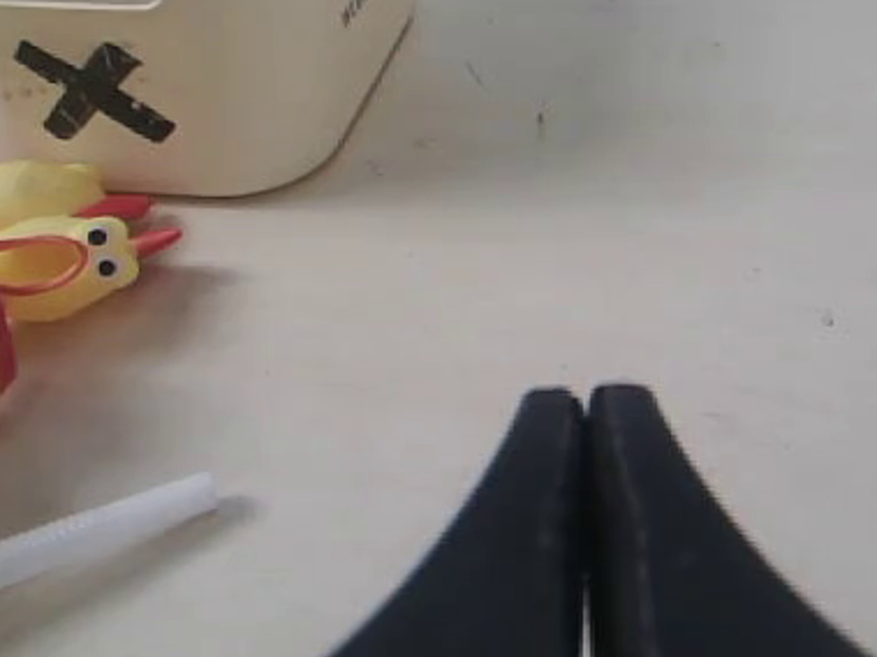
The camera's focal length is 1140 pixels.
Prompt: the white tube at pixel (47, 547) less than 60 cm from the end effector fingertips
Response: yes

